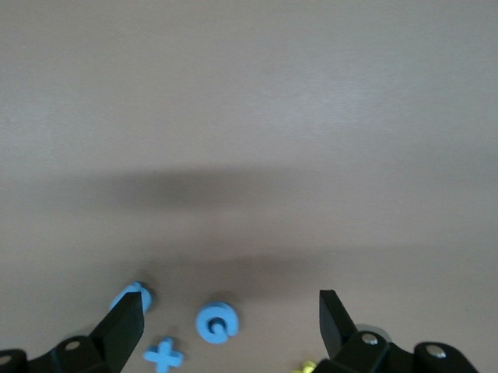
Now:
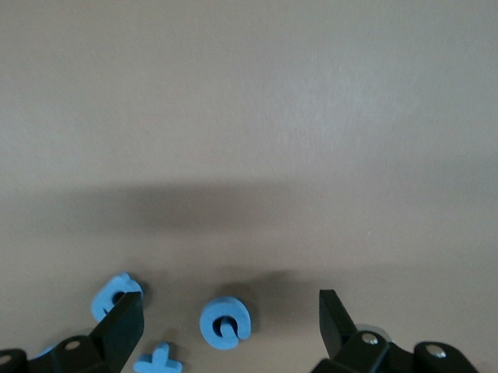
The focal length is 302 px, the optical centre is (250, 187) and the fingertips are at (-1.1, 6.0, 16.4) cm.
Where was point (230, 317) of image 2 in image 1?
[221, 318]
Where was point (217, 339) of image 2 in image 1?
[210, 336]
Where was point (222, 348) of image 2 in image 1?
[215, 342]
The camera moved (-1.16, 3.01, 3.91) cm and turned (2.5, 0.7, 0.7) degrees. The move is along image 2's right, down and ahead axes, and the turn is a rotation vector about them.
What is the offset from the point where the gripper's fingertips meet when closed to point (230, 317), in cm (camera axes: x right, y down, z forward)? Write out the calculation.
In image 1: (221, 318)
Lens distortion: small, but there's too little parallax to triangulate reliably
Estimated depth ≈ 19.2 cm
Right of the camera = (x - centre x) × depth / focal length = (230 - 250) × 19.2 / 302 = -1.3 cm
Down from the camera = (y - centre y) × depth / focal length = (317 - 187) × 19.2 / 302 = 8.3 cm
Offset = (right, down, depth) - fingertips = (-1.3, 8.3, 19.2) - (-1.1, 6.0, 16.4) = (-0.2, 2.3, 2.8) cm
Would closing now pinch that exact spot? no
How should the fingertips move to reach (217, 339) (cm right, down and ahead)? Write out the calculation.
In image 1: (210, 336)
Lens distortion: small, but there's too little parallax to triangulate reliably
Estimated depth ≈ 18.8 cm
Right of the camera = (x - centre x) × depth / focal length = (217 - 250) × 18.8 / 302 = -2.1 cm
Down from the camera = (y - centre y) × depth / focal length = (339 - 187) × 18.8 / 302 = 9.5 cm
Offset = (right, down, depth) - fingertips = (-2.1, 9.5, 18.8) - (-1.1, 6.0, 16.4) = (-1.0, 3.5, 2.4) cm
Would closing now pinch that exact spot? no
